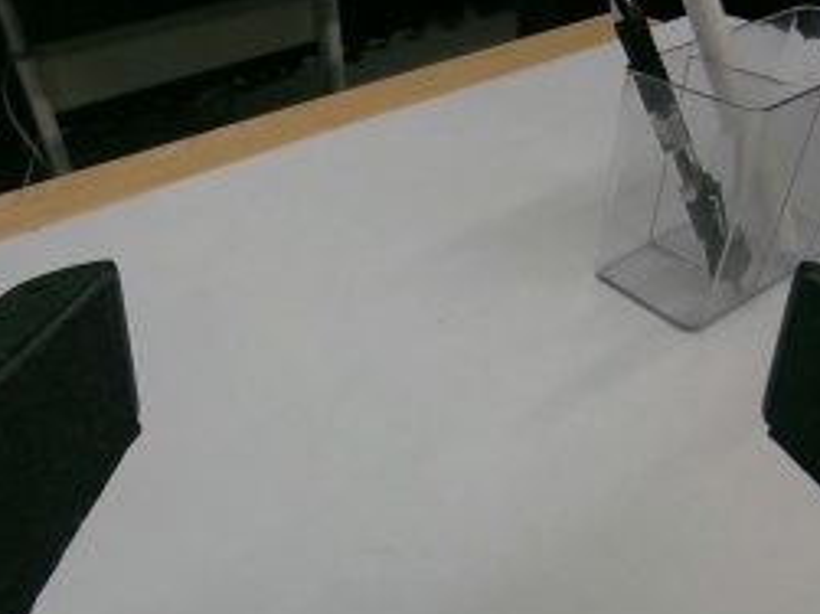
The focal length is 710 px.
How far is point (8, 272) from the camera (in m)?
0.369
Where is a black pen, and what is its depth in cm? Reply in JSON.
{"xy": [704, 200], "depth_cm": 27.8}
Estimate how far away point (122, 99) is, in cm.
214.9
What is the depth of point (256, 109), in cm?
222.3
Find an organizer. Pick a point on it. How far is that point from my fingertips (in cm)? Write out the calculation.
Where the fingertips would meet: pixel (461, 336), depth ≈ 11.2 cm
Organizer: pixel (788, 115), depth ≈ 25.4 cm
Forward = object depth − fingertip depth = 25.4 − 11.2 = 14.2 cm
Right of the fingertips ≈ 13.1 cm
Down from the fingertips ≈ -7.7 cm
Distance = √(forward² + right² + down²) = √(14.2² + 13.1² + (-7.7)²) = 20.8 cm
